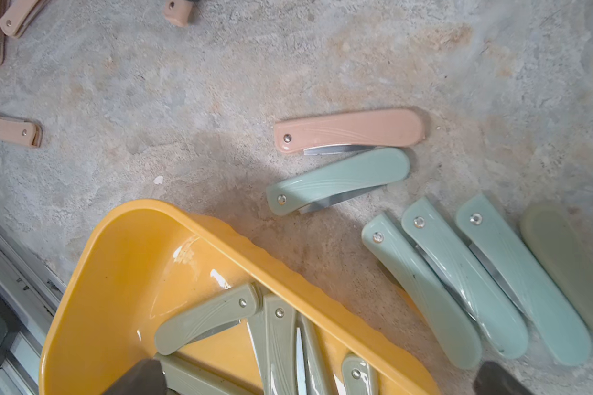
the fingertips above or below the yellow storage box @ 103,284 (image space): below
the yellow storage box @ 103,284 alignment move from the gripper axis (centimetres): 14.5 left, 6.4 down
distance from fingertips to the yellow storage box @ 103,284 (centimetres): 19.0
